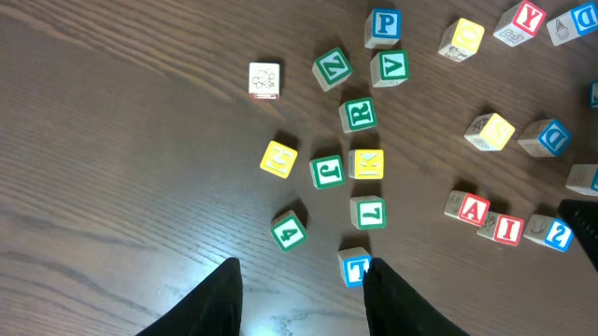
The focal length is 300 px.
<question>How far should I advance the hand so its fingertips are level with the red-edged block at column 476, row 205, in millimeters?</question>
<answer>202 mm</answer>
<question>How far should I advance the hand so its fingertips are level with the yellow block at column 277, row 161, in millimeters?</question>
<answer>207 mm</answer>
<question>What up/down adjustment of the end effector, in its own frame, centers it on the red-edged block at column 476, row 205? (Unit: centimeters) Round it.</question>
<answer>down 11 cm</answer>
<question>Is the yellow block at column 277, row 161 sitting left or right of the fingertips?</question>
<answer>left</answer>
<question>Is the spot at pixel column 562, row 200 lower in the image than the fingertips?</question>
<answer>no</answer>
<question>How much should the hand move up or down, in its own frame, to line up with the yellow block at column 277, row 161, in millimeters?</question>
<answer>down 57 mm</answer>
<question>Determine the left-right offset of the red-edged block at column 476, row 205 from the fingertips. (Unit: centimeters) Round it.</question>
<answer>right 19 cm</answer>
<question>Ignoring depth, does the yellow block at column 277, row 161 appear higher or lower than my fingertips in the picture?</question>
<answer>higher</answer>
